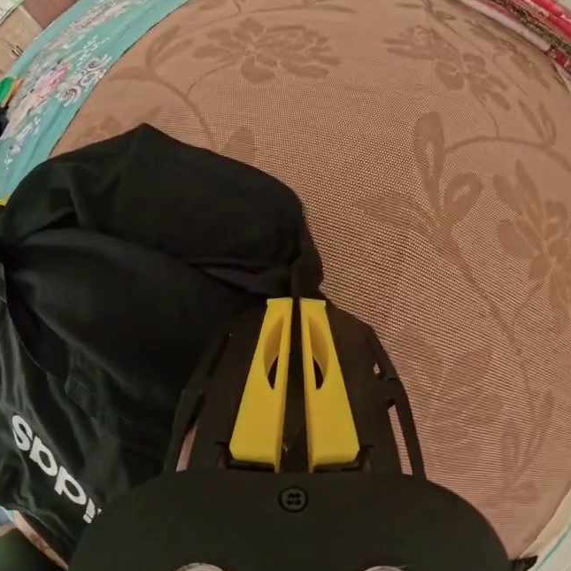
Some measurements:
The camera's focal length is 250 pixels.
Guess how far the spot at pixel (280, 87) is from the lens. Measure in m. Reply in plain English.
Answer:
About 0.248 m from the camera.
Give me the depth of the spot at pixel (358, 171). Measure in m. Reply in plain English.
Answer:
Depth: 0.228 m.
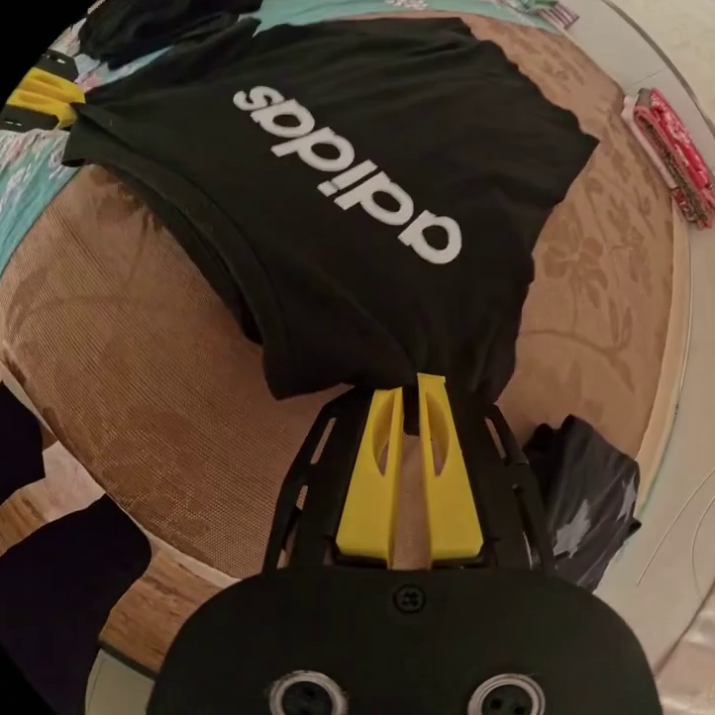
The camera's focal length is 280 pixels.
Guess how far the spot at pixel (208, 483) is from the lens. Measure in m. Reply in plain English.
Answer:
About 0.198 m from the camera.
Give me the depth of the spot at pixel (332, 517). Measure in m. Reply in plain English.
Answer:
Depth: 0.064 m.
